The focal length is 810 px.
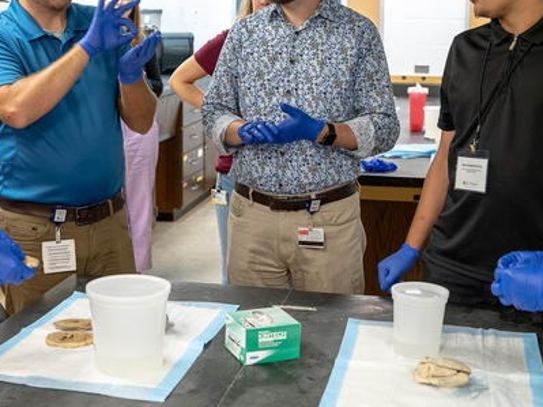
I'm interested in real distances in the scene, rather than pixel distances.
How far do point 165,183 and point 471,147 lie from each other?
392 centimetres

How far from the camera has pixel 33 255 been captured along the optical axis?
7.64 ft

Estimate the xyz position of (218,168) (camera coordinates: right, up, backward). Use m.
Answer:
(-0.22, 0.15, -3.34)

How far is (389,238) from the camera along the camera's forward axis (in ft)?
11.4

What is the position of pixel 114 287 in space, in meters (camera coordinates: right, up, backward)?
(-0.28, -0.15, -1.47)

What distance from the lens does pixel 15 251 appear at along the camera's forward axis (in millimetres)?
1639

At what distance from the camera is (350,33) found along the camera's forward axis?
2484 mm

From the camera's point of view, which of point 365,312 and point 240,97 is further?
point 240,97

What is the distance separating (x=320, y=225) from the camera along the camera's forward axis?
247 centimetres

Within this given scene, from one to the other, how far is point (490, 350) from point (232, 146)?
3.67 feet

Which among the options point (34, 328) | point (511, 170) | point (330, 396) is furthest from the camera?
point (511, 170)

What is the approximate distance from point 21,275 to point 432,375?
0.81 m

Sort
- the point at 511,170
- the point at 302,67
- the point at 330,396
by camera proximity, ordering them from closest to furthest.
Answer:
the point at 330,396
the point at 511,170
the point at 302,67

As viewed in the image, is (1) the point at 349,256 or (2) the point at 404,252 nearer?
(2) the point at 404,252

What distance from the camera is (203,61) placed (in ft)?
11.6

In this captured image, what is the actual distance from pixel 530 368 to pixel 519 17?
0.98m

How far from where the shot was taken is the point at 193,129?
19.7 ft

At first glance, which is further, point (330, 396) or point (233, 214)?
point (233, 214)

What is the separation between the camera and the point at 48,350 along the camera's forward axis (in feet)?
5.09

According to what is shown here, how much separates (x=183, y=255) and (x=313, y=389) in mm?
3713

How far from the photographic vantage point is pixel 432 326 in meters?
1.52

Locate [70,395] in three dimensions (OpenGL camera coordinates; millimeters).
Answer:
(-337, -320, -1372)

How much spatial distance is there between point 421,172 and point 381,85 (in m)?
0.90
